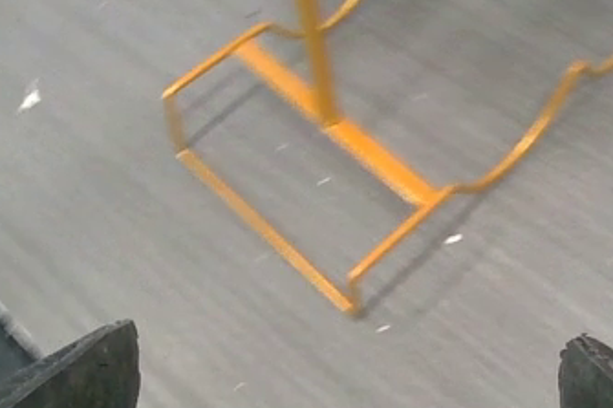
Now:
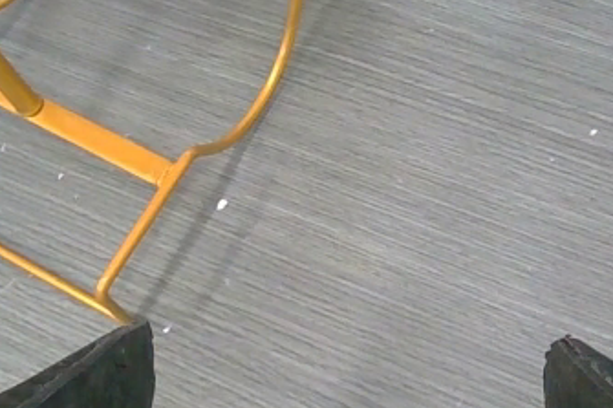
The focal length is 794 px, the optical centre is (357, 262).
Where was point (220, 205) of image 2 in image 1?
[451, 240]
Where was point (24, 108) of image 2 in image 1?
[326, 118]
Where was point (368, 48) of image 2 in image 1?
[608, 143]
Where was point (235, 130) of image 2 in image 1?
[481, 181]
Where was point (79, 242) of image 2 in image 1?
[329, 238]
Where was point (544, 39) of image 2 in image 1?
out of view
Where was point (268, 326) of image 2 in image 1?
[469, 349]
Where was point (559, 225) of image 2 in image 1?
out of view
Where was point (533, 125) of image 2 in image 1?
out of view
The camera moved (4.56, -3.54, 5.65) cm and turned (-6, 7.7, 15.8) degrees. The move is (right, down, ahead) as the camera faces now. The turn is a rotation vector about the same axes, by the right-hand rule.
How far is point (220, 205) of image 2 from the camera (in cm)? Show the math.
In image 1: (451, 240)
Lens distortion: small
Without the rotation = (451, 240) rotated by (6, -7.7, -15.8) degrees = (324, 147)
Parallax in x = 324 - 220 = 104 px
Pixels from centre = 324 - 357 = -33 px
Depth = (focal length * move right - pixels from centre * move ahead) / parallax = (794 * 4.56 - (-33) * 5.65) / 104 = (3620.64 - (-186.45)) / 104 = 3807.09 / 104 = 36.6 cm
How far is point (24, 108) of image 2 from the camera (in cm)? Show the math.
In image 1: (326, 118)
Lens distortion: small
Without the rotation = (326, 118) rotated by (6, -7.7, -15.8) degrees = (165, 57)
Parallax in x = 165 - 24 = 141 px
Pixels from centre = 165 - 357 = -192 px
Depth = (focal length * move right - pixels from centre * move ahead) / parallax = (794 * 4.56 - (-192) * 5.65) / 141 = (3620.64 - (-1084.8)) / 141 = 4705.44 / 141 = 33.4 cm
